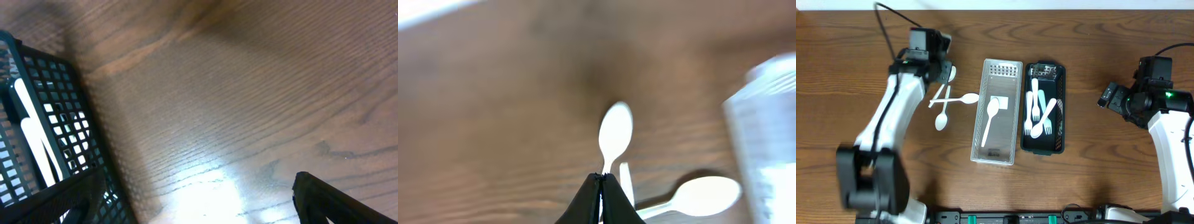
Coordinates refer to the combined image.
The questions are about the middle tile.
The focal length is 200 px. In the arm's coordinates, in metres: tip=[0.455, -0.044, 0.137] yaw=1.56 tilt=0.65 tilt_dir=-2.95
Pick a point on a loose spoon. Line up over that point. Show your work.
Loose spoon: pixel (702, 196)
Where the gripper would land: (615, 163)
Offset right in the image ≈ 0.095 m
Offset up in the image ≈ -0.034 m
Image right, in the arm's axes = (cos(yaw), sin(yaw)) = (cos(1.56), sin(1.56)) = (0.011, 1.000)
Image up, in the arm's axes = (-sin(yaw), cos(yaw)) = (-1.000, 0.011)
Move = offset right · image right + offset up · image up = 0.095 · (0.011, 1.000) + (-0.034) · (-1.000, 0.011) = (0.035, 0.095) m
New position = tip + move = (0.455, -0.044) + (0.035, 0.095) = (0.490, 0.051) m
Length of the move = √(0.035² + 0.095²) = 0.101 m
Lined up to begin with (within 0.02 m)? 0.101 ≥ 0.02, so no
